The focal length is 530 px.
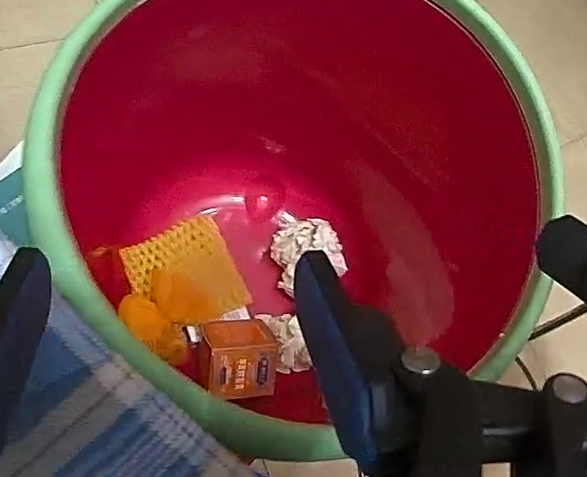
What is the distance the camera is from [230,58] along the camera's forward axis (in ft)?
0.99

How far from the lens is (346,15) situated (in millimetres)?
282

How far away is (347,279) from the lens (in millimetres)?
421

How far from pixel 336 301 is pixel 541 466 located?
52 millimetres

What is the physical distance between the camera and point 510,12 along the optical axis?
52.39 inches

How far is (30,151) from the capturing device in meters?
0.17

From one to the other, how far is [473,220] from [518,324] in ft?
0.31

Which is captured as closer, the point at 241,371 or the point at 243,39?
the point at 243,39

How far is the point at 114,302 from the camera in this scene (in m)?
0.37

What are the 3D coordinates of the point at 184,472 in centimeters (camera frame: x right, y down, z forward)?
(-2.4, 6.1, 12.4)

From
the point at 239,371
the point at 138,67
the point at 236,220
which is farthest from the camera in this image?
the point at 236,220

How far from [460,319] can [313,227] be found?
0.17m

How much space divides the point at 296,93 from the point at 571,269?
0.25 meters

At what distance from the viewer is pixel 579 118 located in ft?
3.94

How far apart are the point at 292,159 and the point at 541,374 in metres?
0.66

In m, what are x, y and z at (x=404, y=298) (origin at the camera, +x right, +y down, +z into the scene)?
(0.078, 0.044, 0.362)

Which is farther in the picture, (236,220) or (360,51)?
(236,220)

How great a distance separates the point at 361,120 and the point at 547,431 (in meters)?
0.30

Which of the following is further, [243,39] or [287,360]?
[287,360]

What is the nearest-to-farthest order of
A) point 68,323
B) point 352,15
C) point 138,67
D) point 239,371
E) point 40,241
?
point 68,323, point 40,241, point 138,67, point 352,15, point 239,371

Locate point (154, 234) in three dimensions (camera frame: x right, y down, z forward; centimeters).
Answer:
(-10.7, -0.2, 39.8)

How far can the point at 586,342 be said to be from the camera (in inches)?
34.35

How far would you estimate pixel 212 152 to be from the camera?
394 millimetres
